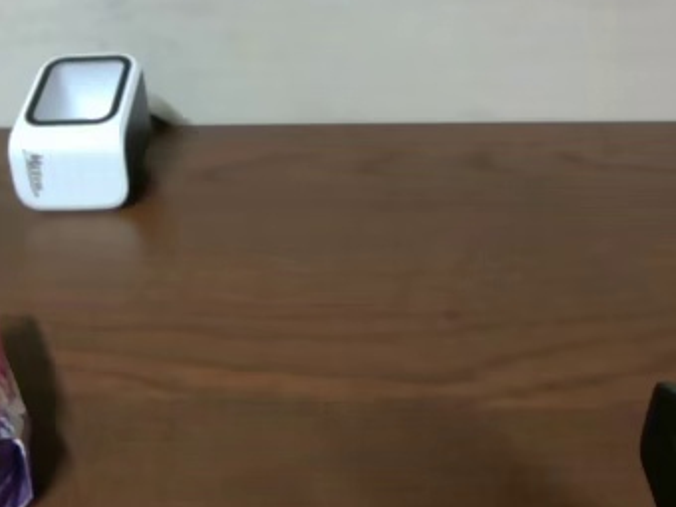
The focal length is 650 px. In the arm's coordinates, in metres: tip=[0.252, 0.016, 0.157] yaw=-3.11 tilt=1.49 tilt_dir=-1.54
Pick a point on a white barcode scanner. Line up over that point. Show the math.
White barcode scanner: pixel (82, 128)
Spot straight below the gripper: below the image
Offset right in the image: about -0.168 m
Offset up in the image: about 0.376 m
Image right, in the arm's axes = (cos(yaw), sin(yaw)) = (cos(-3.11), sin(-3.11)) = (-1.000, -0.032)
Image up, in the arm's axes = (-sin(yaw), cos(yaw)) = (0.032, -1.000)
Move = offset right * image right + offset up * image up = -0.168 * (-1.000, -0.032) + 0.376 * (0.032, -1.000) = (0.180, -0.371) m
New position = tip + move = (0.252, 0.016) + (0.180, -0.371) = (0.432, -0.355) m
Distance to move = sqrt(0.180^2 + (-0.371)^2) = 0.412 m
Lined up already (within 0.02 m)? 0.412 >= 0.02, so no
